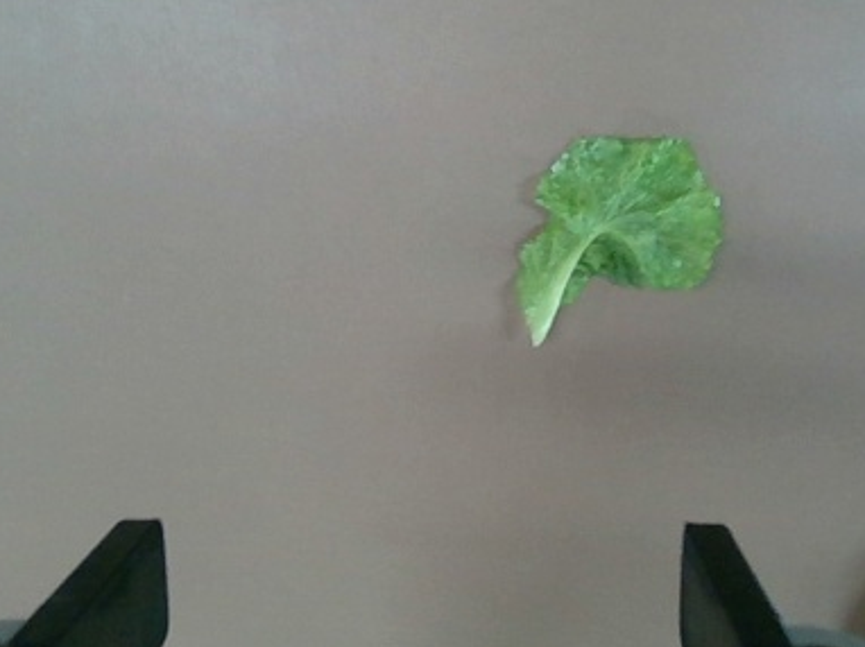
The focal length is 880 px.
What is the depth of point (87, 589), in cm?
12.5
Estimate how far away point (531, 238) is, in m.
0.632
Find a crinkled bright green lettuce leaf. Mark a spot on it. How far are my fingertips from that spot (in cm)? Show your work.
Where the fingertips would meet: pixel (423, 574), depth ≈ 16.4 cm
Crinkled bright green lettuce leaf: pixel (635, 216), depth ≈ 62.1 cm
Forward = object depth - fingertip depth = 62.1 - 16.4 = 45.7 cm
Right of the fingertips ≈ 12.1 cm
Down from the fingertips ≈ -8.1 cm
Distance = √(forward² + right² + down²) = √(45.7² + 12.1² + (-8.1)²) = 48.0 cm
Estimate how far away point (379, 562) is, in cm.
66.1
